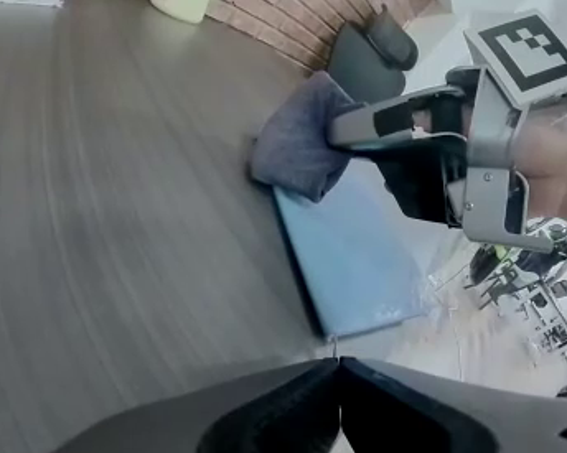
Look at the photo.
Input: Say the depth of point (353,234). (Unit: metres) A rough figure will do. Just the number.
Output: 0.22
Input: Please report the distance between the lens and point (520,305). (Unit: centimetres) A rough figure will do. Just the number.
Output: 274
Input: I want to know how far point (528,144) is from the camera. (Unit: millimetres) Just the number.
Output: 103
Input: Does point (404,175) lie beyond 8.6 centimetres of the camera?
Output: yes
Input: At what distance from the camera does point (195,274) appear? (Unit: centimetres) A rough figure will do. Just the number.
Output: 13
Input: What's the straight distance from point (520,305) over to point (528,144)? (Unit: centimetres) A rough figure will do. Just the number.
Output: 462
